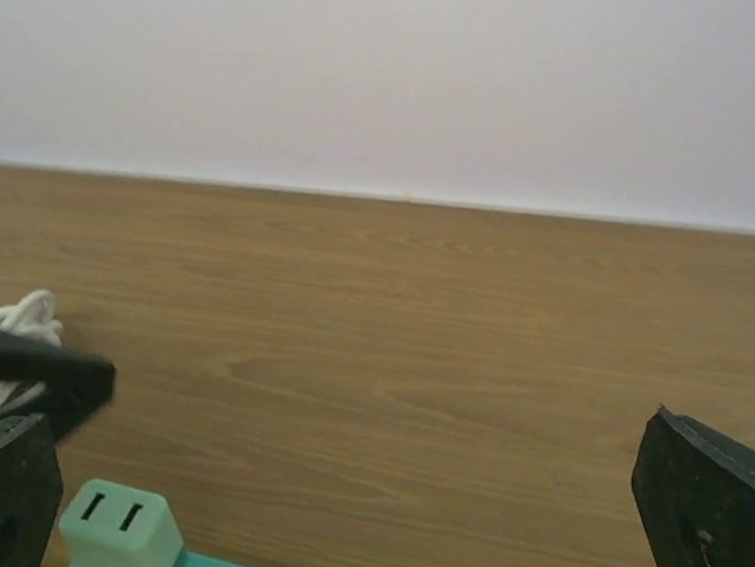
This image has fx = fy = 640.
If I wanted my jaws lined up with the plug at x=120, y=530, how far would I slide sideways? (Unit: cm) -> left by 9.0 cm
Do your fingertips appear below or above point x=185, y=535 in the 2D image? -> above
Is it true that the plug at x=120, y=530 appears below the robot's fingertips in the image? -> yes
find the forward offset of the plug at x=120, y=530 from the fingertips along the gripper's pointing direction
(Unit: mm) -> 102 mm
